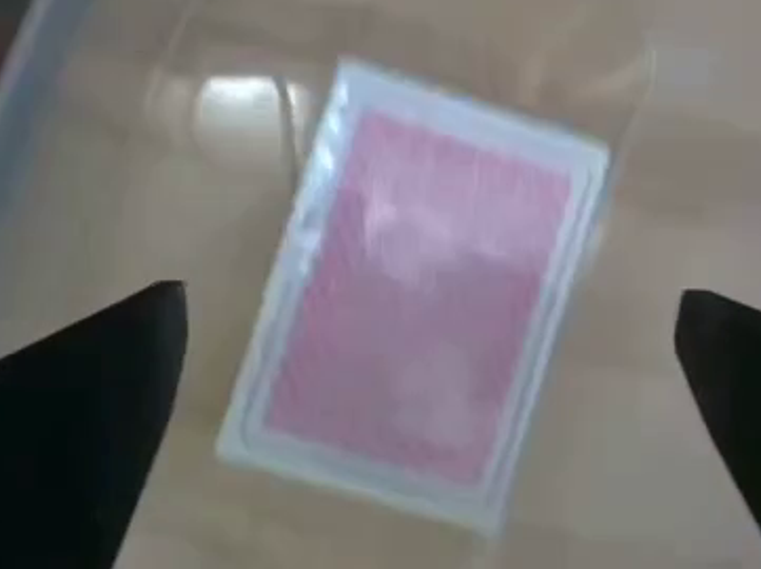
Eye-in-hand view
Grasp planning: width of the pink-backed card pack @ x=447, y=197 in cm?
6.6 cm
